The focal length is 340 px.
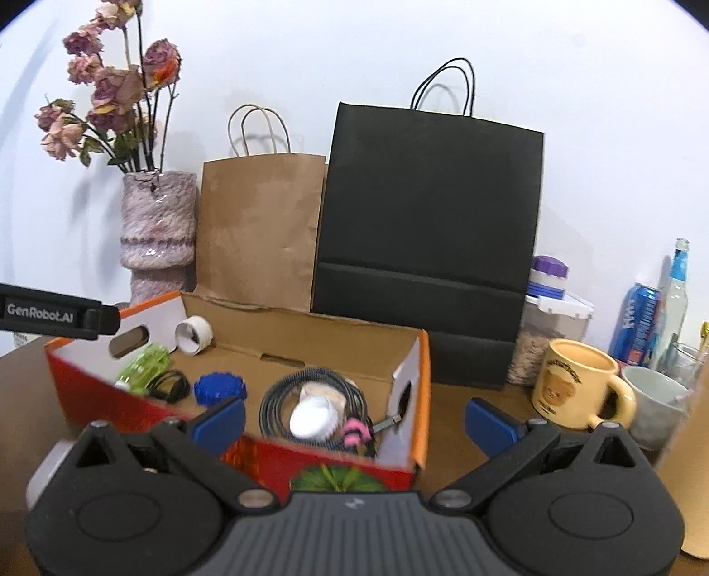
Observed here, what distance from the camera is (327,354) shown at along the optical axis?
1.300 feet

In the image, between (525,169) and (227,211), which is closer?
(525,169)

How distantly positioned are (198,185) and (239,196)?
4.94 inches

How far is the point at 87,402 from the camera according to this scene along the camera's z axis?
0.200m

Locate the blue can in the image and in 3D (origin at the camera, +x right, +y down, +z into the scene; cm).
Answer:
[638, 323], at (46.5, 4.4, 40.3)

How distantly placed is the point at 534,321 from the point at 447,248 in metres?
0.147

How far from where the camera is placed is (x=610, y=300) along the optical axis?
1.492ft

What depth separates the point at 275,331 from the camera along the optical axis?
1.331ft

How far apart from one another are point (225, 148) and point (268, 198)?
159 mm

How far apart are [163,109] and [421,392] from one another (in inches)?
25.54

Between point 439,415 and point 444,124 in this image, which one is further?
point 444,124

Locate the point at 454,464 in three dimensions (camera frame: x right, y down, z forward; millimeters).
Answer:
(86, 149, 249)

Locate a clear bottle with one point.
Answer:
[676, 288]

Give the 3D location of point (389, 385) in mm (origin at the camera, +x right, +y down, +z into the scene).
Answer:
(41, 113, 377)

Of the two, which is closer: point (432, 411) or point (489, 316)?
point (432, 411)

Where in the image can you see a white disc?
(312, 416)

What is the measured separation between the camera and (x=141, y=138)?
15.96 inches

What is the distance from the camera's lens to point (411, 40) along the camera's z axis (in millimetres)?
422

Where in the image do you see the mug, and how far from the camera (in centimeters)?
(577, 382), 29.4 centimeters

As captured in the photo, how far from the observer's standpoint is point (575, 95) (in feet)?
1.294

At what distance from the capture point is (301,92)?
46.7 centimetres
